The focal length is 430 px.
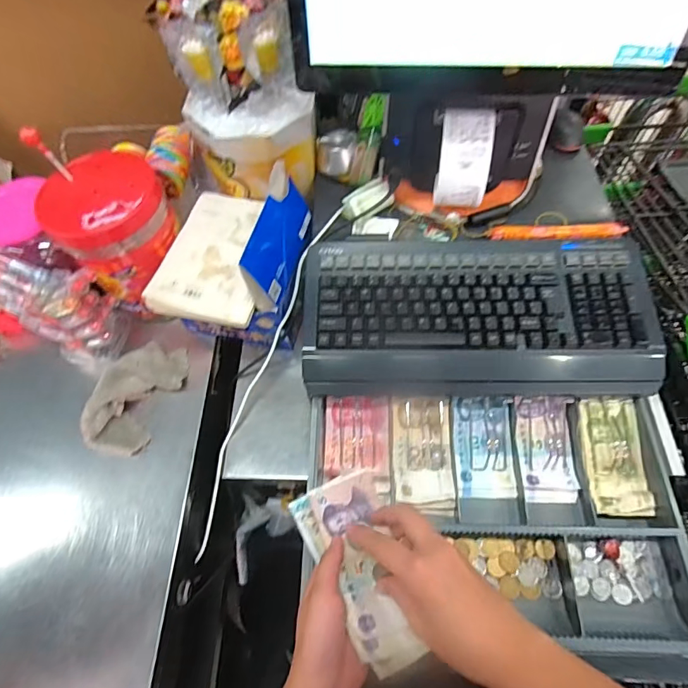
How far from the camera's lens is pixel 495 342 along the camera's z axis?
1.604 ft

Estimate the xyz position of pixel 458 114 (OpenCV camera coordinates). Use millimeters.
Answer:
(131, -265, 499)

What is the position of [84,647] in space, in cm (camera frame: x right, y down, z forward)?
(-28.8, 33.7, 48.1)

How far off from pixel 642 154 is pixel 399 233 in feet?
3.59

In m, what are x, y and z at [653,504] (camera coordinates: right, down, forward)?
(0.332, 0.172, 0.466)

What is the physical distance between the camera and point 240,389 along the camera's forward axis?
619mm

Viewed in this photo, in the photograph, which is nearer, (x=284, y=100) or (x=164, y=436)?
(x=284, y=100)

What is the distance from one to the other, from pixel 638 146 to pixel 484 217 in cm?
100.8

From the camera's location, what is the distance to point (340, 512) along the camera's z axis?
41.5 centimetres

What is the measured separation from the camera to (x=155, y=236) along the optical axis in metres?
0.57

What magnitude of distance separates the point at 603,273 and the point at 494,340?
15.9cm

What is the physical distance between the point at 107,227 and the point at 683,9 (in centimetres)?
64.2

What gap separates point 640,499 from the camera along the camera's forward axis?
47.0 centimetres

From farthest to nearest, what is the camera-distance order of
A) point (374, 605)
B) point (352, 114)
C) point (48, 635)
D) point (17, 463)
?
1. point (352, 114)
2. point (17, 463)
3. point (48, 635)
4. point (374, 605)

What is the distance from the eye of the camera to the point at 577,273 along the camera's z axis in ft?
1.68

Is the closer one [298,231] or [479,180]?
[479,180]

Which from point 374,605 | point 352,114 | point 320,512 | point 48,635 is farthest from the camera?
point 352,114

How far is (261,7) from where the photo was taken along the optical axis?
47.5 centimetres

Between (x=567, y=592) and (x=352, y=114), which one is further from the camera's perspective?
(x=352, y=114)

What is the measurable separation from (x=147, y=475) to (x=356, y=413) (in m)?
0.29

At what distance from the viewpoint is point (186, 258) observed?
1.905 feet

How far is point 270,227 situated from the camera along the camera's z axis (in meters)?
0.55

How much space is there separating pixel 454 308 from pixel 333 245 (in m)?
0.17
